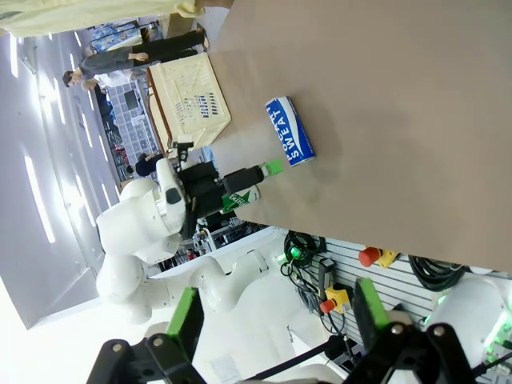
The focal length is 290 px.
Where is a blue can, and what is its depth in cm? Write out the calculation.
Position in the image: (290, 132)
Opposite edges: (276, 98), (303, 161)
Size in pixels = √((303 − 276)² + (161 − 98)²) = 69 px
Actual size ≈ 12.7 cm
Depth = focal length × actual size ÷ size in pixels = 290 × 12.7 ÷ 69 = 53.4 cm
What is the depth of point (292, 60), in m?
0.472
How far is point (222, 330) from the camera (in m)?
1.733
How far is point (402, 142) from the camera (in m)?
0.336
